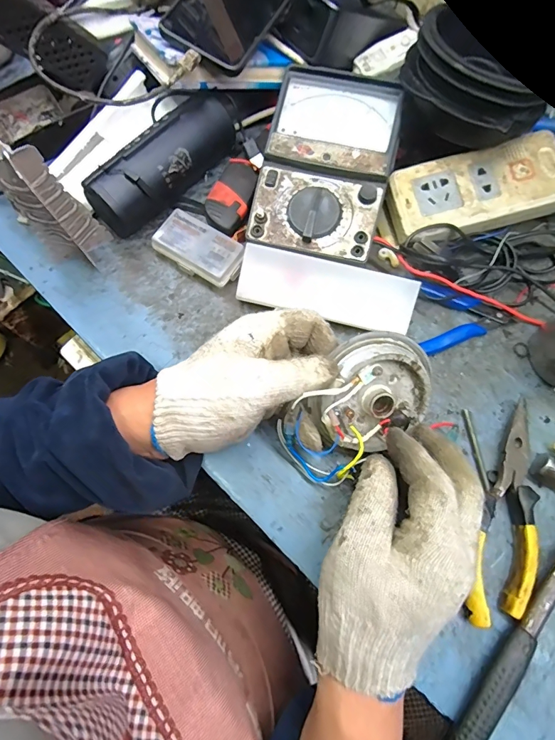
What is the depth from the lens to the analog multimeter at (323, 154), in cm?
35.8
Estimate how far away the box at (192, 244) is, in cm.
37.1
